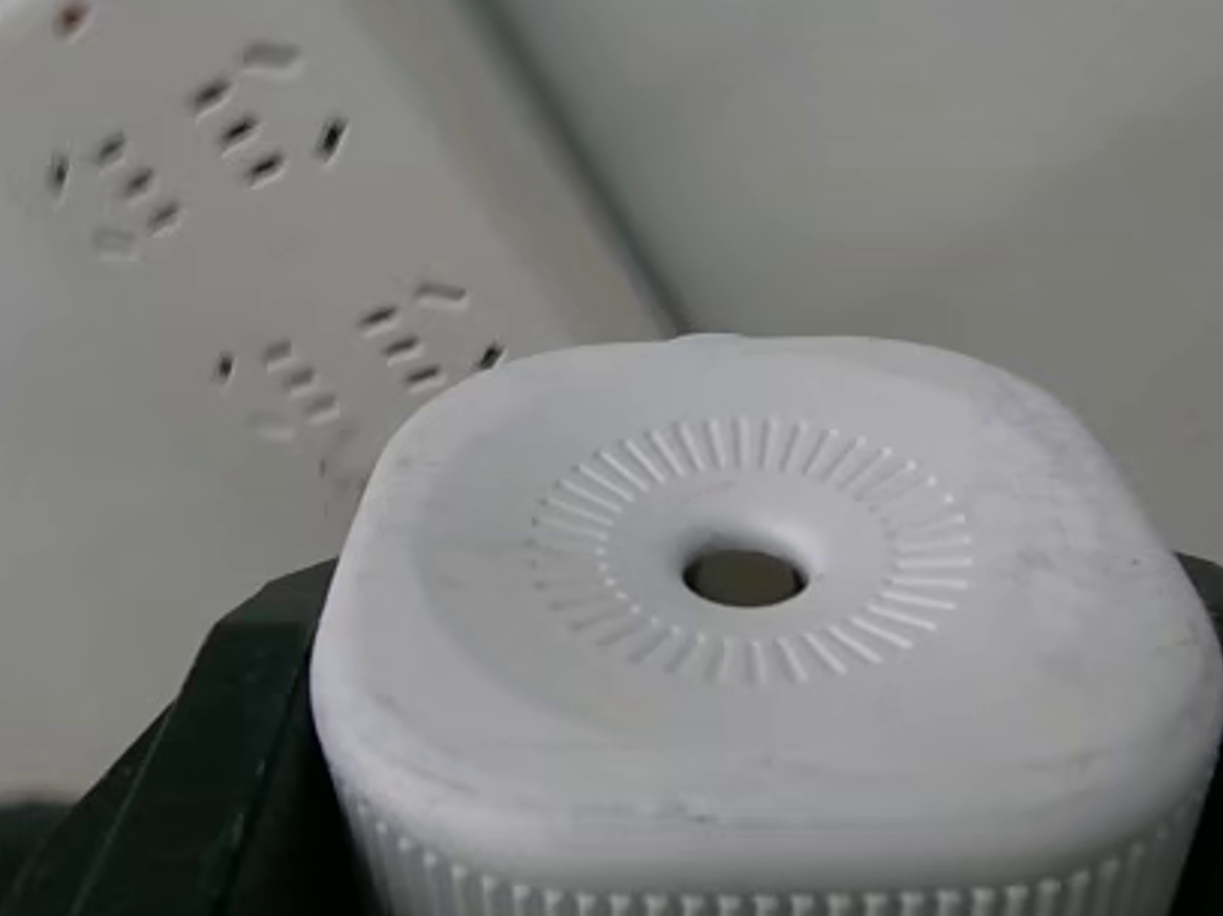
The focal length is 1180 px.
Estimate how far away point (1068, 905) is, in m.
0.061
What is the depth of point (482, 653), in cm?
6.8
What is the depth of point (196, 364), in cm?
22.0
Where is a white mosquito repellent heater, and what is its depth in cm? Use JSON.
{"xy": [770, 680], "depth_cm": 6.8}
